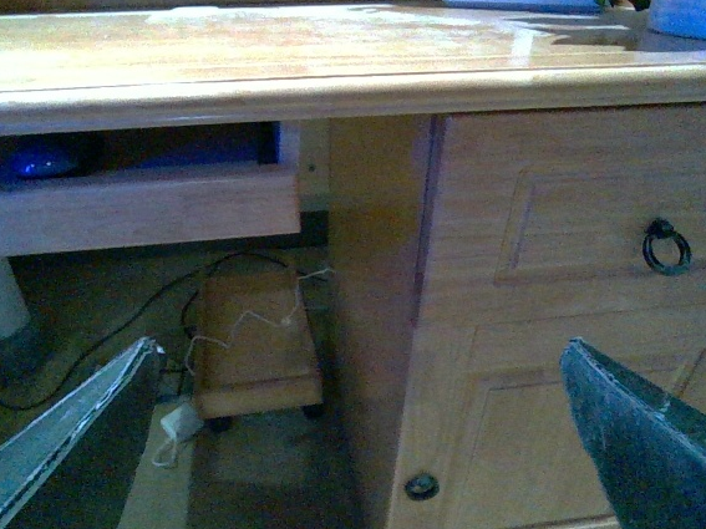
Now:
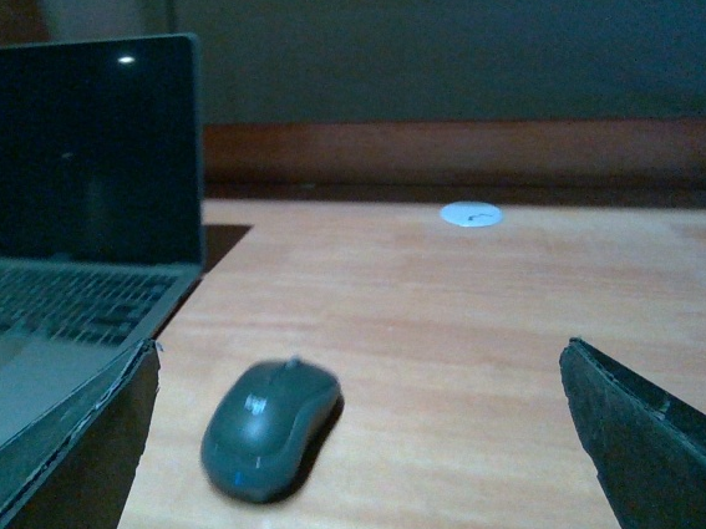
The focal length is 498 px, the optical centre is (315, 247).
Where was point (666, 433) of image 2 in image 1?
on the gripper
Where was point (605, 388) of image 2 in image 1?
on the gripper
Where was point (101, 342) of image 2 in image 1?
out of view
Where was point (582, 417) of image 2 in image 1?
on the gripper
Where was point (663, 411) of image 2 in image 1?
on the gripper
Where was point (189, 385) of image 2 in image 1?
out of view
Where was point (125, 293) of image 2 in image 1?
out of view
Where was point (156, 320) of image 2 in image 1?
out of view
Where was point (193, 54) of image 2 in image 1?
out of view
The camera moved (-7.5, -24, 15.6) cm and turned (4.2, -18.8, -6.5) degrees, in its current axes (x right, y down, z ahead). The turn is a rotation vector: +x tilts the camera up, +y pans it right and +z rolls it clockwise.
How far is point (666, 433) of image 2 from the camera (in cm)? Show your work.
Same point in image 1: it moves with the camera, so can't triangulate
Depth ≈ 7.3 cm
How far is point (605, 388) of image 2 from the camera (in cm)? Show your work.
Same point in image 1: it moves with the camera, so can't triangulate
Depth ≈ 8.6 cm
